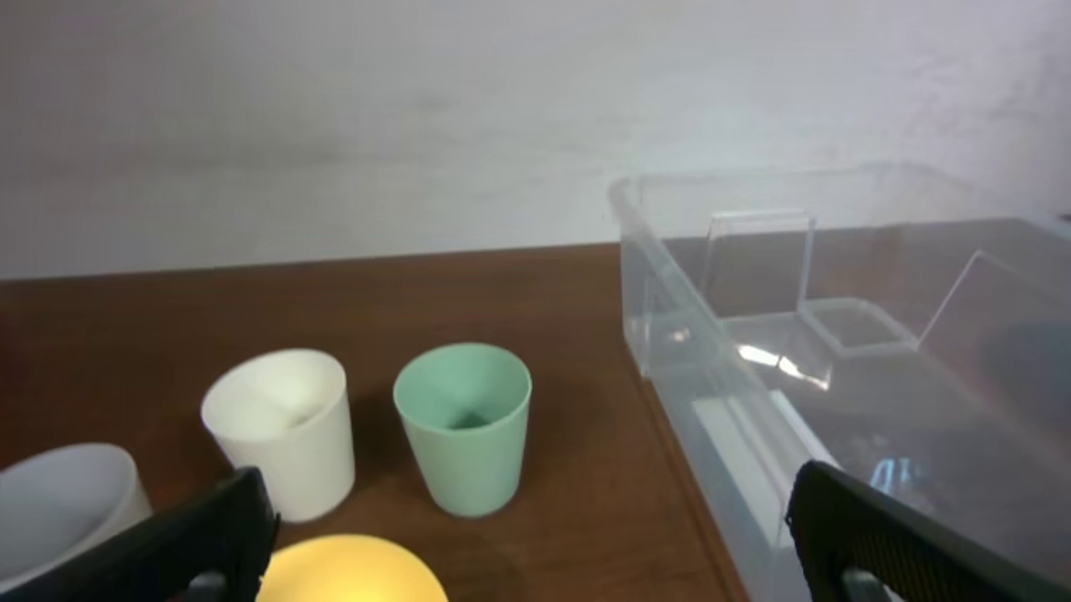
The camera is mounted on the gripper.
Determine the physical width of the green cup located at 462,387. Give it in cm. 6.7 cm
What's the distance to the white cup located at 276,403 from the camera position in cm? 34.9 cm
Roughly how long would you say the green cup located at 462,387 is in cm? 10.1 cm
